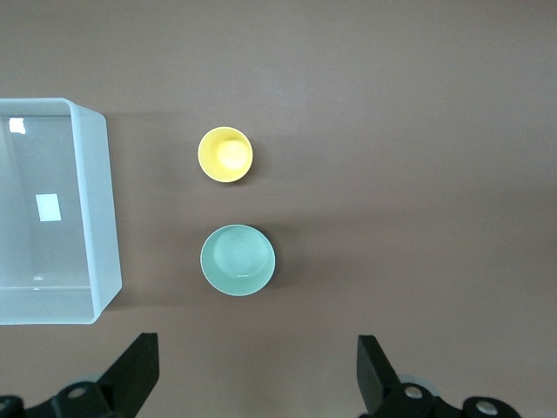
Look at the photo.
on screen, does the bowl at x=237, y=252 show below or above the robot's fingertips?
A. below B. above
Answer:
B
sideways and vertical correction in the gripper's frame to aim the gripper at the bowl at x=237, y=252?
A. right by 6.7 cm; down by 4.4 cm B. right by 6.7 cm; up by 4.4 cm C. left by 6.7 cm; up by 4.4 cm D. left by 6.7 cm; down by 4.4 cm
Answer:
D
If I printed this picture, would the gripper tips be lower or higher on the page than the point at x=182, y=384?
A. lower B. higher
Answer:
B
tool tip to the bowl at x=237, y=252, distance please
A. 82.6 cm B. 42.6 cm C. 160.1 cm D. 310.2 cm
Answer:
B
